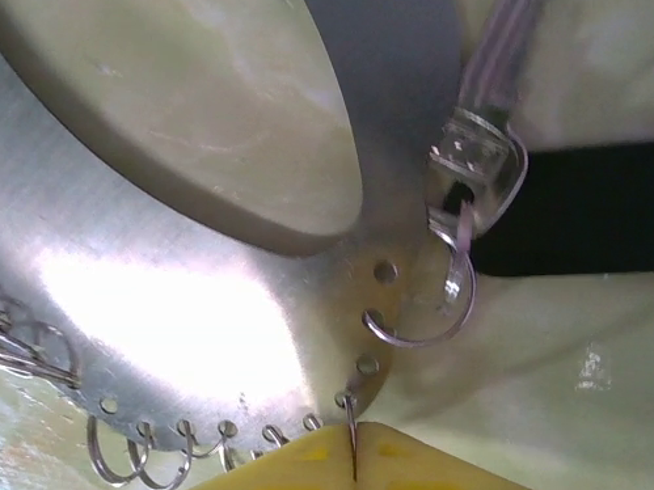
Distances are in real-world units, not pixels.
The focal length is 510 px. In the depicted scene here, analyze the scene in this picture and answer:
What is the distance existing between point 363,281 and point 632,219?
49 millimetres

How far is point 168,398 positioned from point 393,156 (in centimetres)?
7.6

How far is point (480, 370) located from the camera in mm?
101

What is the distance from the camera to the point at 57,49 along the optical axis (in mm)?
102

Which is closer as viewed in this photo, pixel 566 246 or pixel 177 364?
pixel 566 246

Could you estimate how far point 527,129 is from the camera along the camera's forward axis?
0.086 metres

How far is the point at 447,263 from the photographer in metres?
0.096

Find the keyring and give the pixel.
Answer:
(11, 336)

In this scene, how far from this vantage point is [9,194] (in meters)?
0.112

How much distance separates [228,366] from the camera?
0.369 ft

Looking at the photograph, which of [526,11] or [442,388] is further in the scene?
[442,388]

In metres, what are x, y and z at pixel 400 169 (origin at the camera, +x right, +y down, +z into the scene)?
(0.013, -0.014, 0.093)

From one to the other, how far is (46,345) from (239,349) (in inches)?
1.92

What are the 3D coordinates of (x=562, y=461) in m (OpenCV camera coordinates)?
(0.049, 0.045, 0.102)

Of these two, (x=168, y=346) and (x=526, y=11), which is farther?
(x=168, y=346)

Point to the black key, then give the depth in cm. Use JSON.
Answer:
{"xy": [615, 205], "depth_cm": 8.5}

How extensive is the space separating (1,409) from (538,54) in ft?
0.493

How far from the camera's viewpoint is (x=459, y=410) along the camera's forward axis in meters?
0.104

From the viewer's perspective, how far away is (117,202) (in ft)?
0.354
